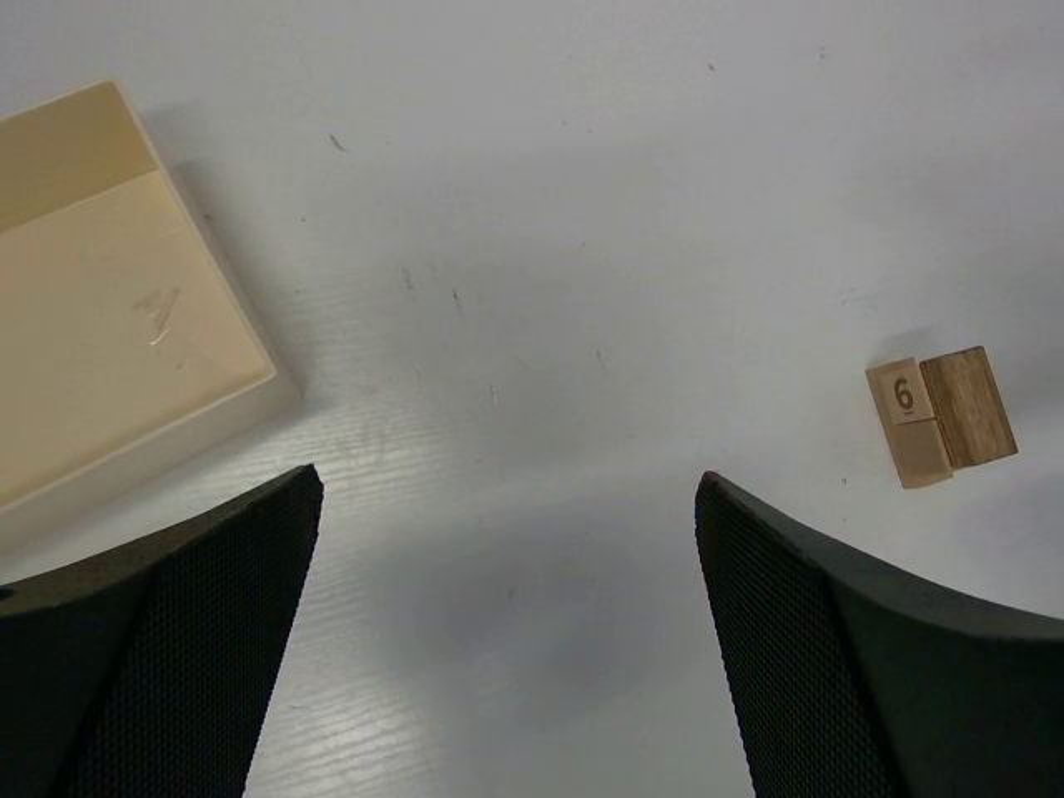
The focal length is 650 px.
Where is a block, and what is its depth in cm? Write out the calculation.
Location: (961, 386)
Opposite edges: (951, 354), (986, 461)
Span in the image = √((986 - 951)² + (461 - 354)²) = 113 px
Real span ≈ 5.8 cm
Distance from the camera = focal length · real span / span in the image = 650 · 5.8 / 113 = 33.4 cm
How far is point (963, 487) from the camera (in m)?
0.393
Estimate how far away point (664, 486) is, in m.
0.362
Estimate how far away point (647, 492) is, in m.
0.360
